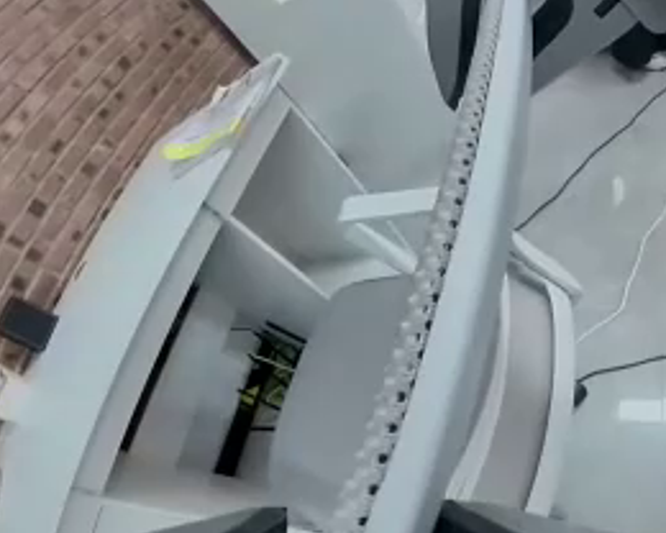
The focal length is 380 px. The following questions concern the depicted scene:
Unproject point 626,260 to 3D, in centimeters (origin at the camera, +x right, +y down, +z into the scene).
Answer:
(72.6, -3.0, 82.2)

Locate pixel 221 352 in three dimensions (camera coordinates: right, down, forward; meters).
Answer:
(-0.351, 0.266, 1.171)

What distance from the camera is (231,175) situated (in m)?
0.679

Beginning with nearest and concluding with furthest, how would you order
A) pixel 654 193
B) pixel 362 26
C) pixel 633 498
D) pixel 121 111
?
1. pixel 633 498
2. pixel 654 193
3. pixel 121 111
4. pixel 362 26

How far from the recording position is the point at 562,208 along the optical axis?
101.4 centimetres

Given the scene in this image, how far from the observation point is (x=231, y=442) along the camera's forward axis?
1.190 m

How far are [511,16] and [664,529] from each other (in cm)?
87.8

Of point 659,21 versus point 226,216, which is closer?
point 659,21

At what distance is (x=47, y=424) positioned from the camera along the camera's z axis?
54.7cm

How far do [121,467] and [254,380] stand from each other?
0.616 metres

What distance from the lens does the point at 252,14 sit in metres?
1.253

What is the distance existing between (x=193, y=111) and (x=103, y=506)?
1.198 meters

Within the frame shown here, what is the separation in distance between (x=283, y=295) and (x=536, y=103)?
117.6 centimetres

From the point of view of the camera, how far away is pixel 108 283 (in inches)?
26.78

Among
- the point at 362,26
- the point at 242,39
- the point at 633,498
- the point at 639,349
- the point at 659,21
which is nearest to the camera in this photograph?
the point at 659,21

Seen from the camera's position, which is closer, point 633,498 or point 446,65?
point 446,65

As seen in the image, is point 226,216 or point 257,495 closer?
point 226,216

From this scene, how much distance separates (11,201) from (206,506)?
871 mm

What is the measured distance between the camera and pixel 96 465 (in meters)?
0.471

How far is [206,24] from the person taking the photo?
51.58 inches

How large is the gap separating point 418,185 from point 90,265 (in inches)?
44.00

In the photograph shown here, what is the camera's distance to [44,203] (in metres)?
0.892

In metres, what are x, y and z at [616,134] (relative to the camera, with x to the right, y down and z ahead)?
(0.873, -0.432, 1.024)
